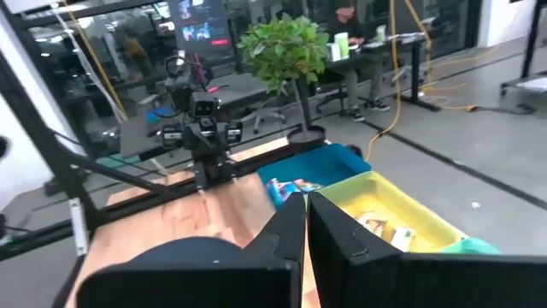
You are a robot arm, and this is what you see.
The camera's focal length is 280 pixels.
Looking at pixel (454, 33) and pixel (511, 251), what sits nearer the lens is pixel (511, 251).
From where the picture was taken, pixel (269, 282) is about 0.04 m away.
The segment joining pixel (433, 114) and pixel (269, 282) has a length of 3.37 m.
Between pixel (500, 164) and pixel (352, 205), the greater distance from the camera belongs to pixel (500, 164).
